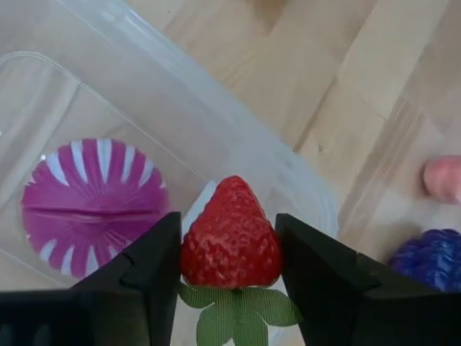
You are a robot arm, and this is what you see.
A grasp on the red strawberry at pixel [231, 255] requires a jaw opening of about 2.5 centimeters.
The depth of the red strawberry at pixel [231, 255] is 8.5 centimeters.
